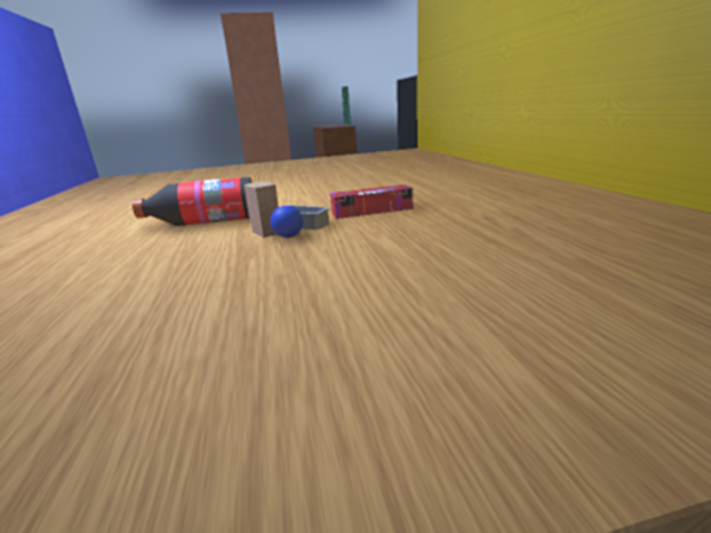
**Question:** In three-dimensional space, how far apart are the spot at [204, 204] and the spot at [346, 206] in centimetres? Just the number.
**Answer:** 21.1

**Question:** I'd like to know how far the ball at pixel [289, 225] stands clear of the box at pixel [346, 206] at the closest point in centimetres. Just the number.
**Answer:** 7.4

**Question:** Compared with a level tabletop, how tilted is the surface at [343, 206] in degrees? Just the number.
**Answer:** 90

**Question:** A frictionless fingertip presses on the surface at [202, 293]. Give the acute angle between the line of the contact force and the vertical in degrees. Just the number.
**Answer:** 0

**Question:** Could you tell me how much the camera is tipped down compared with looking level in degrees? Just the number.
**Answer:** 22

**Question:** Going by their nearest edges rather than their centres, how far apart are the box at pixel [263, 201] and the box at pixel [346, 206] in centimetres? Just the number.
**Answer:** 9.1

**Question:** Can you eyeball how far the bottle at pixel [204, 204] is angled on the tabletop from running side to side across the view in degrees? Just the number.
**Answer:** 11

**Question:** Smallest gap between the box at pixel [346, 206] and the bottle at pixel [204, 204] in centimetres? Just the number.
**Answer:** 11.9

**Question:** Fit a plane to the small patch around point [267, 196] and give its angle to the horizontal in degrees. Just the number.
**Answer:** 90

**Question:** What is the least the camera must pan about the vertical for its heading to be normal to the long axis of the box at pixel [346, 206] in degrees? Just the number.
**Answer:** 14

